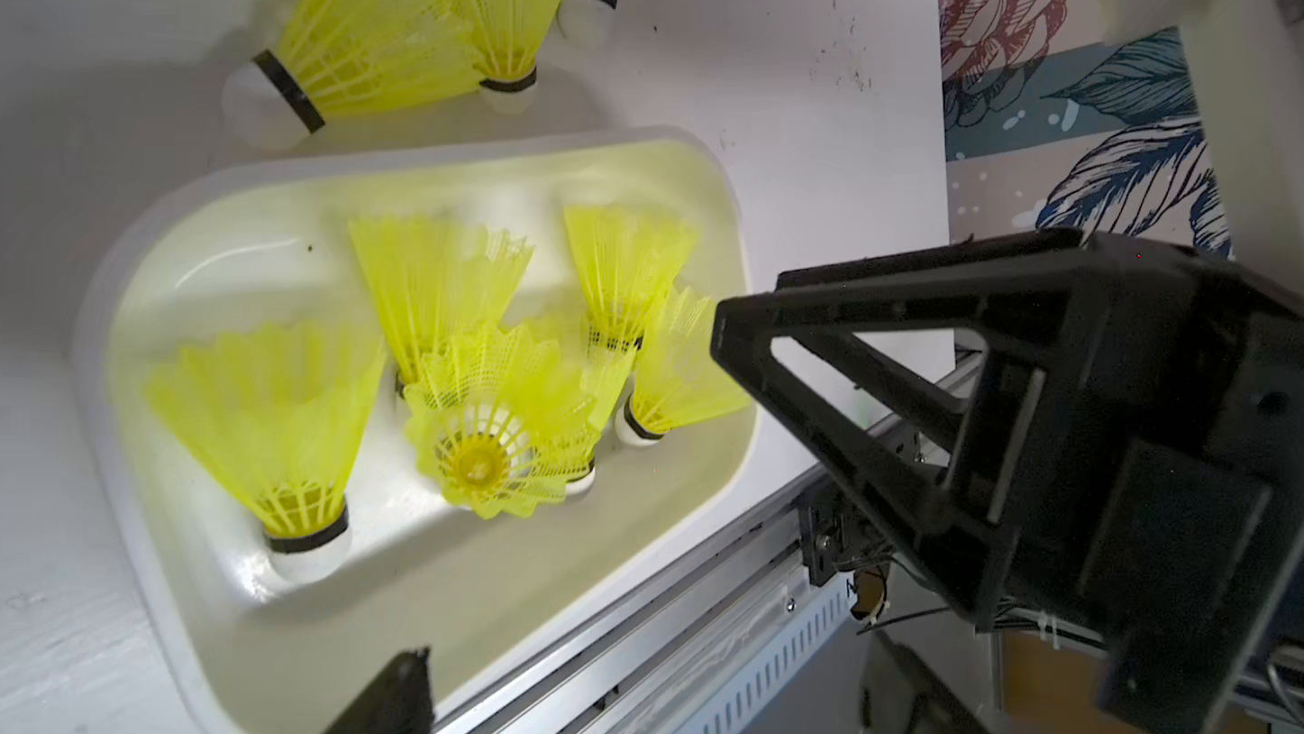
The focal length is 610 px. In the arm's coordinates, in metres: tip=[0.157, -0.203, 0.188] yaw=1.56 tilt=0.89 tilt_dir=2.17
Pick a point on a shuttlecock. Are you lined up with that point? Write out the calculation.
Shuttlecock: at (265, 399)
Spot straight below the gripper: (339, 494)
Error right in the picture ≈ -0.018 m
Error up in the picture ≈ 0.030 m
Picture right, in the arm's axes = (cos(yaw), sin(yaw)) = (cos(1.56), sin(1.56)) = (0.011, 1.000)
Picture up, in the arm's axes = (-sin(yaw), cos(yaw)) = (-1.000, 0.011)
Move = error right × picture right + error up × picture up = -0.018 × (0.011, 1.000) + 0.030 × (-1.000, 0.011) = (-0.030, -0.018) m
Target = tip + move = (0.157, -0.203) + (-0.030, -0.018) = (0.127, -0.221) m
Distance to move = √((-0.030)² + (-0.018)²) = 0.035 m
Lined up (within 0.02 m)? 0.035 ≥ 0.02, so no
